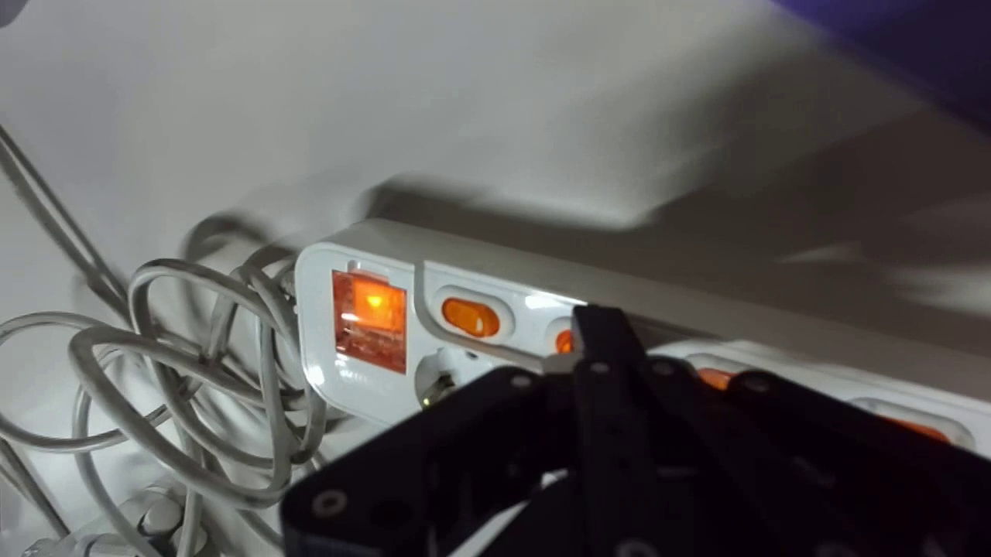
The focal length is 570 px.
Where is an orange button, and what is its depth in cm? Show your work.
Pixel: (469, 314)
Endpoints: (441, 311), (500, 325)
Apparent size = sqrt((500 - 441)**2 + (325 - 311)**2) = 61 px
Actual size ~ 2.1 cm
Depth = focal length * actual size / apparent size = 570 * 2.1 / 61 = 19.6 cm
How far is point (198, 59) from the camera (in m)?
0.254
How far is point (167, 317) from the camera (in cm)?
33.6
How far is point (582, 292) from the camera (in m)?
0.177
